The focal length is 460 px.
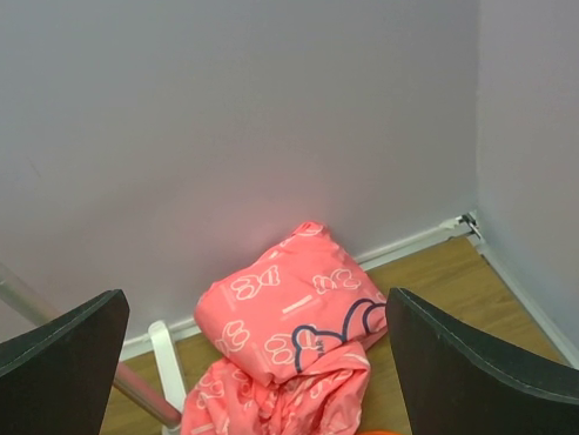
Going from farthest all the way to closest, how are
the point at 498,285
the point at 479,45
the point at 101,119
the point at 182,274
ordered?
1. the point at 182,274
2. the point at 498,285
3. the point at 479,45
4. the point at 101,119

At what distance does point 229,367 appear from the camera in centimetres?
59.1

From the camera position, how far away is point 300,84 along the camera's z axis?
54.6cm

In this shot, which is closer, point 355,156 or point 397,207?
point 355,156

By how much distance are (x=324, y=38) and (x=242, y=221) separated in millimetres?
262

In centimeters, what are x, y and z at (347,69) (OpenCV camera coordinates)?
(6.7, -17.1, 54.9)

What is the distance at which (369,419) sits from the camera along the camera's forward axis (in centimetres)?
53.9

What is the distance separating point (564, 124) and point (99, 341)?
0.505 m

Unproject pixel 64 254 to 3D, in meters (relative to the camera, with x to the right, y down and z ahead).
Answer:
(-0.304, 0.050, 0.605)

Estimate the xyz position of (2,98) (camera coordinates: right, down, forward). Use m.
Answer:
(-0.298, -0.124, 0.471)

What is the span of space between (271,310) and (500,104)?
38.1 cm

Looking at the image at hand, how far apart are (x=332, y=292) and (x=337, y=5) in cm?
33.7

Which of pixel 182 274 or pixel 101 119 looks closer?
pixel 101 119

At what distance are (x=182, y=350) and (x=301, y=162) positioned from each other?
333 millimetres

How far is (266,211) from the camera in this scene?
0.647 metres

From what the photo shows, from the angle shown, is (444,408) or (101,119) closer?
(444,408)

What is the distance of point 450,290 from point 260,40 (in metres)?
0.412

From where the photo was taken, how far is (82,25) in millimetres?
450

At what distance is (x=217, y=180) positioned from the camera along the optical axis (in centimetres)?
59.6

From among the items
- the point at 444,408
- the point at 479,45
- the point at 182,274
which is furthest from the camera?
the point at 182,274

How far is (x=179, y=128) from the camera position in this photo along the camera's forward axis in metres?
0.540

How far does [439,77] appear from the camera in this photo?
0.586 m

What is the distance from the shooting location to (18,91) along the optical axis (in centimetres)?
47.1
